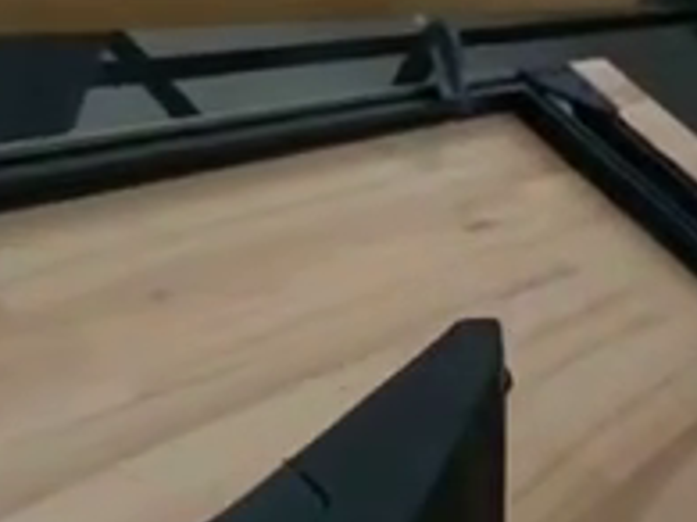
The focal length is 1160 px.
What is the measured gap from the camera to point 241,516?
72 mm

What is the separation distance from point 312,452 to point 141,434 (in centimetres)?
39.7

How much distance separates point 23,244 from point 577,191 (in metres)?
0.373

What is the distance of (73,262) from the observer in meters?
0.524

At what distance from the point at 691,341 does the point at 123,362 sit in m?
0.345

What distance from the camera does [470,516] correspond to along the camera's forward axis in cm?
8.6

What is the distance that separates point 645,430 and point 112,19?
13.96 inches

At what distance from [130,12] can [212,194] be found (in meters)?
0.121

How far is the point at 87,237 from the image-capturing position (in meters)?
0.539

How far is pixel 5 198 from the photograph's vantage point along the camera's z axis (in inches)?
20.81

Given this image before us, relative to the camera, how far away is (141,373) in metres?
0.490

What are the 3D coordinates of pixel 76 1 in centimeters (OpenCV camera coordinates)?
(-13.5, -13.3, 62.1)

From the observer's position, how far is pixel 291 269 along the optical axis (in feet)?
1.897

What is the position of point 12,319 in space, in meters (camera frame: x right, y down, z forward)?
(-0.127, 0.022, 0.487)

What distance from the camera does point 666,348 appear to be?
661mm

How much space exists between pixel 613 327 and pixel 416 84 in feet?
0.682

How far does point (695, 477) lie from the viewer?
580 millimetres

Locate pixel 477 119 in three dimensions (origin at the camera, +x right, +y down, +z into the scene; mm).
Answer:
(88, -96, 781)
